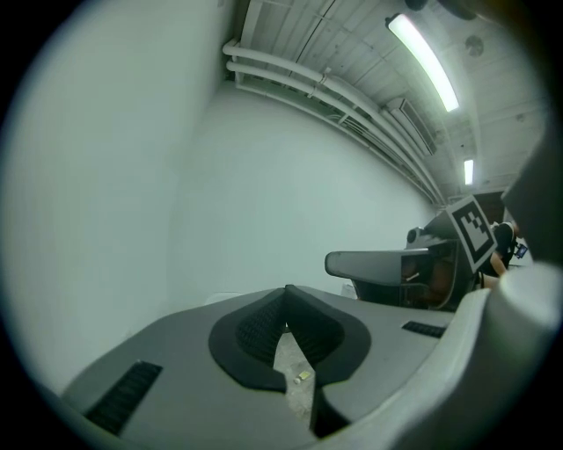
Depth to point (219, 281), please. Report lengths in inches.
Its depth is about 36.8 in.
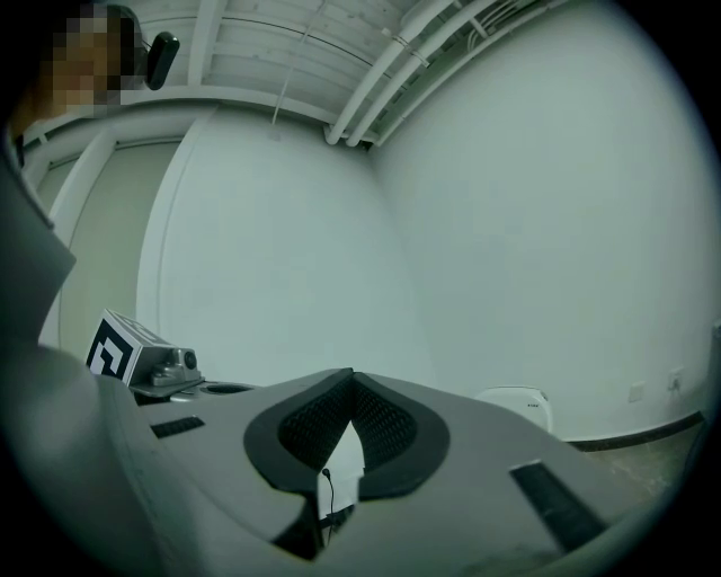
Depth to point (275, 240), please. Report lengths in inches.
Its depth is about 27.3 in.
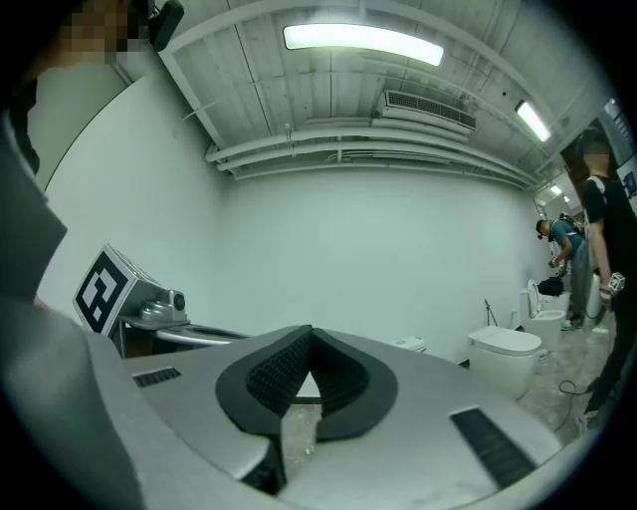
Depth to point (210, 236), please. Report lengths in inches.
Its depth is about 52.3 in.
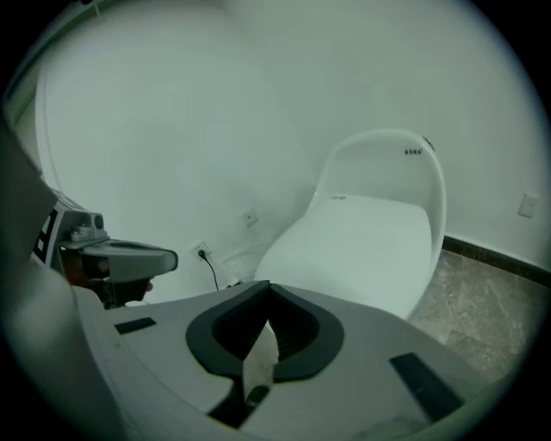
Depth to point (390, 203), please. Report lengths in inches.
Its depth is about 10.4 in.
